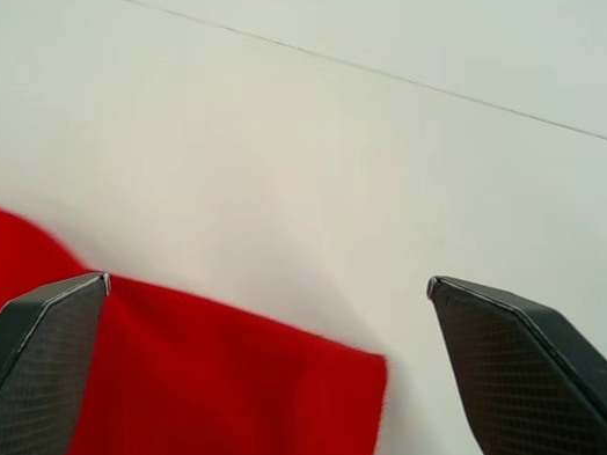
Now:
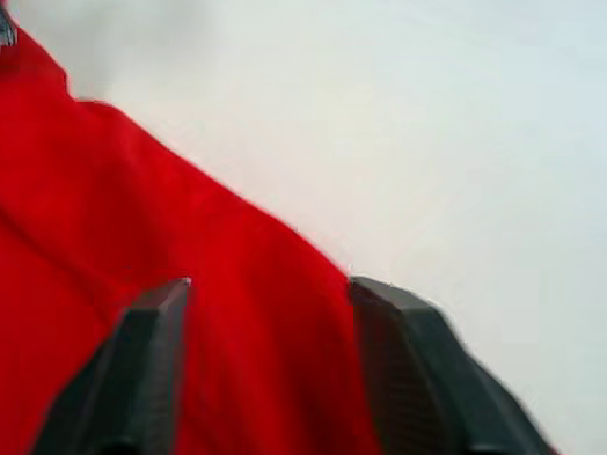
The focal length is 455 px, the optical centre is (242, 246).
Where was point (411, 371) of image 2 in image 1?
on the gripper
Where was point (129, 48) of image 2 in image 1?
out of view
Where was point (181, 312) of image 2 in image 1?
on the gripper
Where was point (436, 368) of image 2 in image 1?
on the gripper
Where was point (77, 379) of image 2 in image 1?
on the gripper
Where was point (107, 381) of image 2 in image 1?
on the gripper
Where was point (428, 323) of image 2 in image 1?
on the gripper
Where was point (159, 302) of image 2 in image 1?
on the gripper
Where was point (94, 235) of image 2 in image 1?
out of view
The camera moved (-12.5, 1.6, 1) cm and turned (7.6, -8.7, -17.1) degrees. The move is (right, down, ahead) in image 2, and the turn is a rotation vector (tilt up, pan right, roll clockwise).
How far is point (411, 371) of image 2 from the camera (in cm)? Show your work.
Match in image 1: it moves with the camera, so can't triangulate
Estimated depth ≈ 6.7 cm
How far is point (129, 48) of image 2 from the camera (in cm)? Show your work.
Match in image 1: out of view, so can't triangulate
Estimated depth ≈ 23.9 cm
